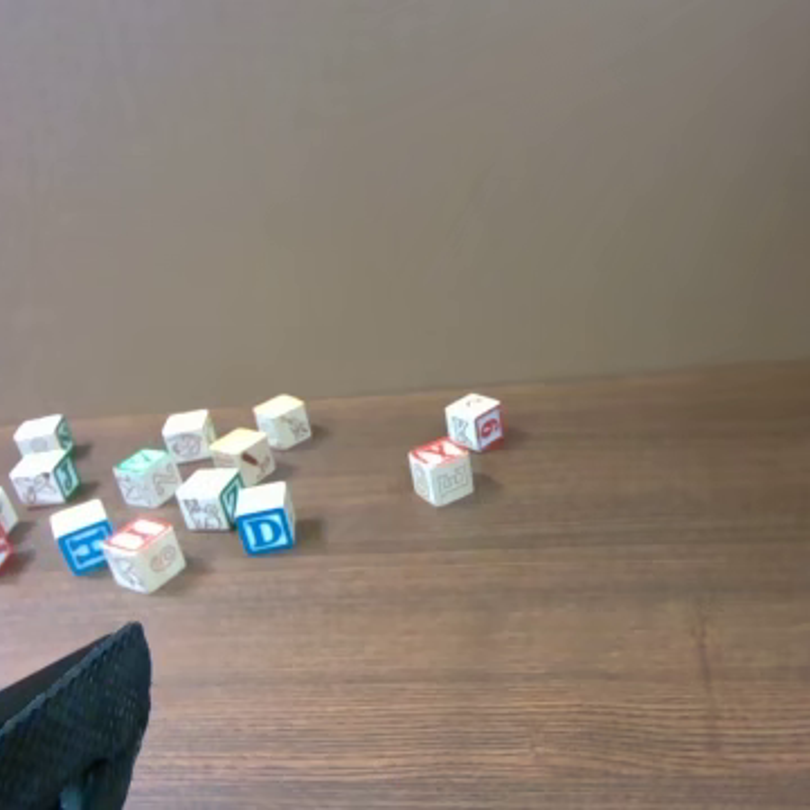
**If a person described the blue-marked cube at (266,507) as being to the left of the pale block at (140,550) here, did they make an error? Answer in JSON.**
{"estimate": "yes"}

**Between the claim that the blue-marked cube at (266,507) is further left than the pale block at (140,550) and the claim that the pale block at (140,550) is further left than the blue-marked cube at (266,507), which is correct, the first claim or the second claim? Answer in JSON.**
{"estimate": "the second claim"}

